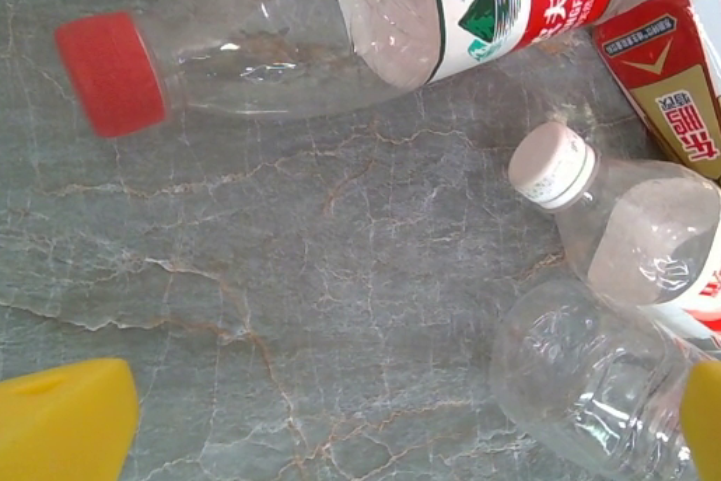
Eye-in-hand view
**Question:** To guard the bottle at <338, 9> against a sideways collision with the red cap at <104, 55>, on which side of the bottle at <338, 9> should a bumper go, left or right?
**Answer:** left

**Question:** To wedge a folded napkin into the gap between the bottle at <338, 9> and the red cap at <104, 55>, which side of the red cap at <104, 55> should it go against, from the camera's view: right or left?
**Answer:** right

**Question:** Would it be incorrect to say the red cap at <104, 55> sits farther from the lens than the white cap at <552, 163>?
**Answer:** yes

